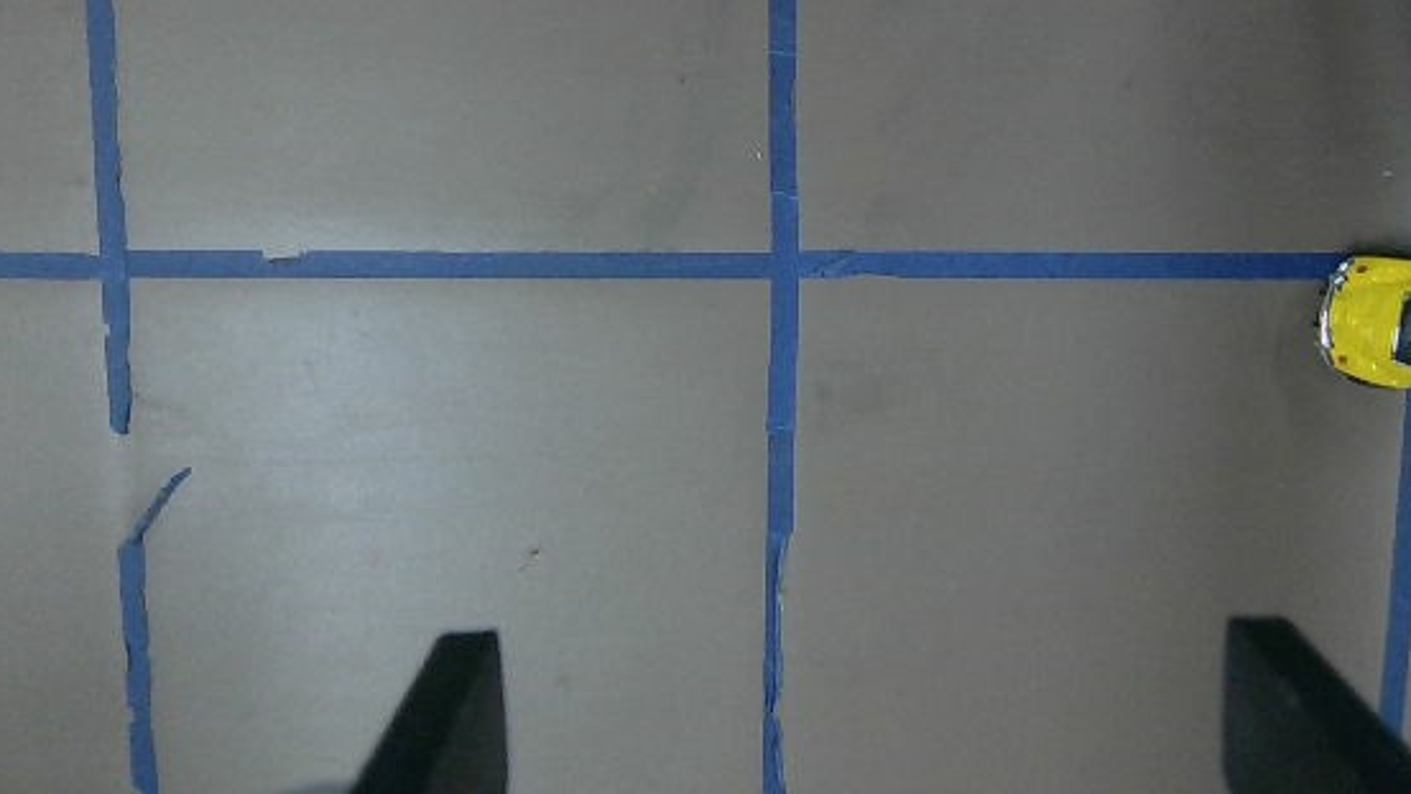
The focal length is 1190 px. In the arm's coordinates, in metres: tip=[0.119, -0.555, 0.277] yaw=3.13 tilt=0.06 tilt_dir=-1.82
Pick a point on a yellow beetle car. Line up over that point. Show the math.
Yellow beetle car: at (1402, 322)
Going straight down, the gripper lands at: (797, 343)
Gap right in the picture ≈ 0.214 m
Gap up in the picture ≈ 0.005 m
Picture right, in the arm's axes = (cos(yaw), sin(yaw)) = (cos(3.13), sin(3.13)) = (-1.000, 0.012)
Picture up, in the arm's axes = (-sin(yaw), cos(yaw)) = (-0.012, -1.000)
Move = gap right × picture right + gap up × picture up = 0.214 × (-1.000, 0.012) + 0.005 × (-0.012, -1.000) = (-0.214, -0.002) m
New position = tip + move = (0.119, -0.555) + (-0.214, -0.002) = (-0.095, -0.557) m
Distance to move = √((-0.214)² + (-0.002)²) = 0.214 m
Lined up to begin with (within 0.02 m)? 0.214 ≥ 0.02, so no
